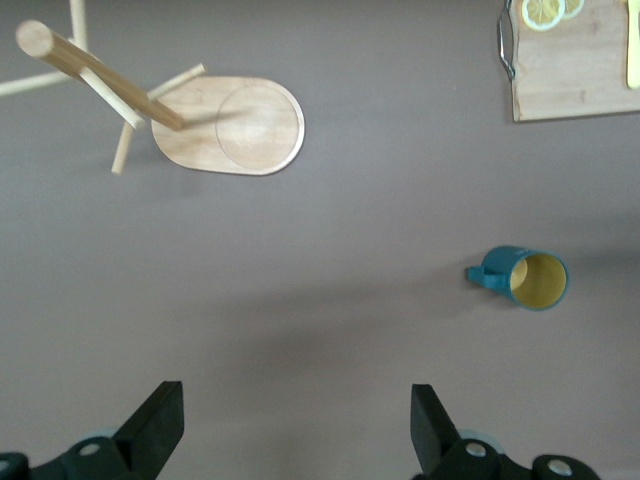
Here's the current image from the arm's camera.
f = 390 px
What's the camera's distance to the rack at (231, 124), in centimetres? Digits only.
55.8
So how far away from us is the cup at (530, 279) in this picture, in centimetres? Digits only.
57.8
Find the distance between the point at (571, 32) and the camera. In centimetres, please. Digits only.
55.2
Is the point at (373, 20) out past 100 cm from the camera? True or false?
false
